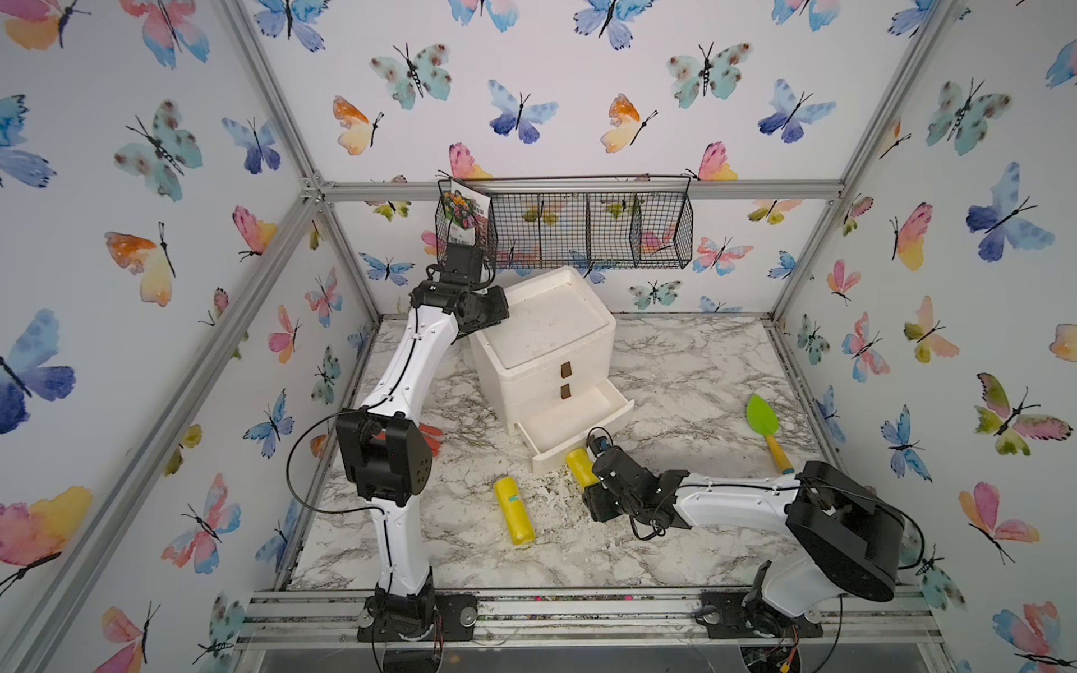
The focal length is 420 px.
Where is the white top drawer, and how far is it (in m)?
(565, 367), 0.855 m
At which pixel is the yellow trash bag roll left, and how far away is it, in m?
(522, 531), 0.813 m
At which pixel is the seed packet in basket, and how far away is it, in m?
(464, 208), 0.897 m
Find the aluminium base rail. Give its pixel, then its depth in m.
(263, 620), 0.761 m
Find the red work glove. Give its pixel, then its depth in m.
(432, 434), 0.992 m
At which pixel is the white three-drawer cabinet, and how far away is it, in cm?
(547, 367), 82.4 cm
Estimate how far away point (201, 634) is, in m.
0.676
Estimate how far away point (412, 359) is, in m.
0.557
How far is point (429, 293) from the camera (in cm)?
62.7
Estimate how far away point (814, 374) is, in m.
1.131
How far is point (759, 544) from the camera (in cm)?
83.6
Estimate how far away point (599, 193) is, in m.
0.942
